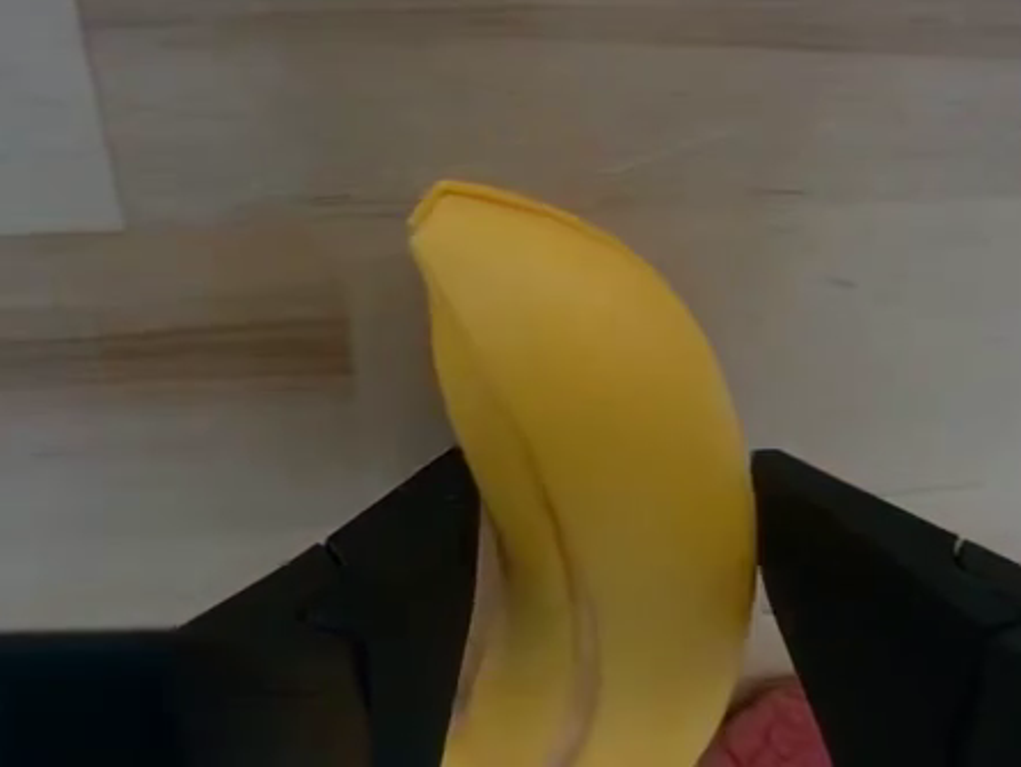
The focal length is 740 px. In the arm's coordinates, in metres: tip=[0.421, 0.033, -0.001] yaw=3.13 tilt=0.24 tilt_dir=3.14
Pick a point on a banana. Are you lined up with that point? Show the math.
Banana: pixel (584, 397)
Spot straight below the gripper: (616, 491)
Error right in the picture: about -0.009 m
Error up in the picture: about 0.022 m
Picture right, in the arm's axes = (cos(yaw), sin(yaw)) = (cos(3.13), sin(3.13)) = (-1.000, 0.012)
Picture up, in the arm's axes = (-sin(yaw), cos(yaw)) = (-0.012, -1.000)
Move = error right * picture right + error up * picture up = -0.009 * (-1.000, 0.012) + 0.022 * (-0.012, -1.000) = (0.009, -0.022) m
Target = tip + move = (0.421, 0.033) + (0.009, -0.022) = (0.430, 0.011) m
Distance to move = sqrt(0.009^2 + (-0.022)^2) = 0.024 m
Lined up (within 0.02 m)? 0.024 >= 0.02, so no
